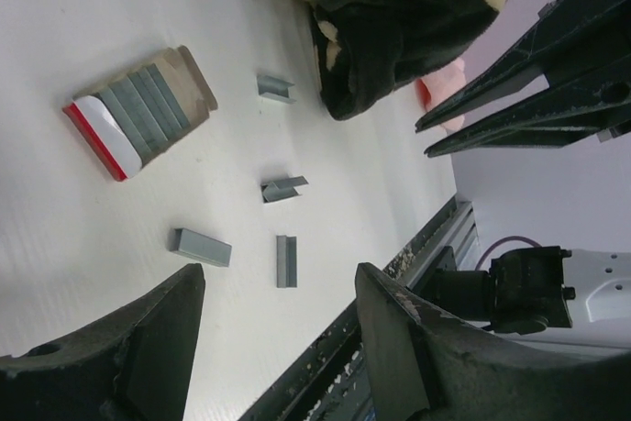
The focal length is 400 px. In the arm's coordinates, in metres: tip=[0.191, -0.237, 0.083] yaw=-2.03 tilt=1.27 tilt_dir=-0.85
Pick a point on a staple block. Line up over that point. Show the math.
Staple block: pixel (195, 245)
Spot straight below the gripper: (157, 279)
Gap right in the image: about 0.018 m
Gap up in the image: about 0.019 m
Image right, in the arm's axes = (cos(yaw), sin(yaw)) = (cos(-2.03), sin(-2.03)) = (-0.443, -0.896)
Image up, in the arm's axes = (-sin(yaw), cos(yaw)) = (0.896, -0.443)
Move = gap right * image right + gap up * image up = 0.018 * (-0.443, -0.896) + 0.019 * (0.896, -0.443) = (0.009, -0.025) m
Goal = tip + move = (0.191, -0.237) + (0.009, -0.025) = (0.200, -0.262) m
Length of the move = sqrt(0.009^2 + (-0.025)^2) = 0.027 m
Lined up already (within 0.02 m)? 0.027 >= 0.02, so no
